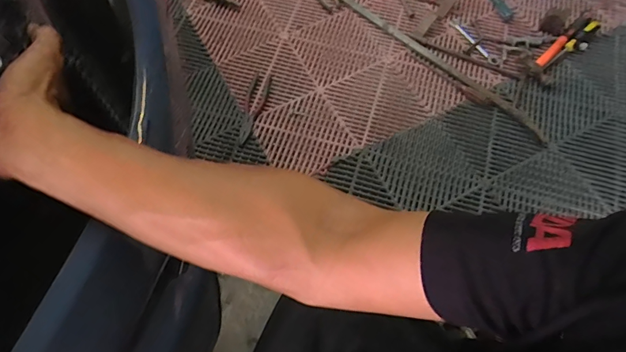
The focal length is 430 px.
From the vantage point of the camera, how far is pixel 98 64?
2.150 feet

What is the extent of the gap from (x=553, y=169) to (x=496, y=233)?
2.881 feet

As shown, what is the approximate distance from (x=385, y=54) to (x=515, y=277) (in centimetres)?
96.0

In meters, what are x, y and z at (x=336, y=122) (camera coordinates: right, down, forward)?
(0.057, -0.129, 1.032)

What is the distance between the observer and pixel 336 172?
968 mm

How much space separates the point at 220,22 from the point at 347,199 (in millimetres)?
999

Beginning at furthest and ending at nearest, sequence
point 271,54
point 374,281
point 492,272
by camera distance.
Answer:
point 271,54, point 374,281, point 492,272

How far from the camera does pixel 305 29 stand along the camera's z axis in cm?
116.0

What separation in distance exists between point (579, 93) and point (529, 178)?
0.305 meters

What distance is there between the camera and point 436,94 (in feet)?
3.514

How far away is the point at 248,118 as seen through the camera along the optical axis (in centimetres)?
103.0

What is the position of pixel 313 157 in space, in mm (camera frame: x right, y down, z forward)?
(2, -43, 984)

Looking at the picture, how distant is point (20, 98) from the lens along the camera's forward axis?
0.326m

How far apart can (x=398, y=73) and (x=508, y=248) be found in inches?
35.78

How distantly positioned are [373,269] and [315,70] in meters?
0.888

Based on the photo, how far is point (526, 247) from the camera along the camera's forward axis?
0.246 metres

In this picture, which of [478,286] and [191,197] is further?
[191,197]

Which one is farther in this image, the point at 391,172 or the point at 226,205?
the point at 391,172

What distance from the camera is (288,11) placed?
3.918ft

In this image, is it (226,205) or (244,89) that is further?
(244,89)

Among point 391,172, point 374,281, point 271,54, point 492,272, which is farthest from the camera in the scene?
point 271,54

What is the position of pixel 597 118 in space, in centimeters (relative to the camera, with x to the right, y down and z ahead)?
(71.4, -14.5, 106.9)

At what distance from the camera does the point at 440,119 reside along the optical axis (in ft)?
3.432
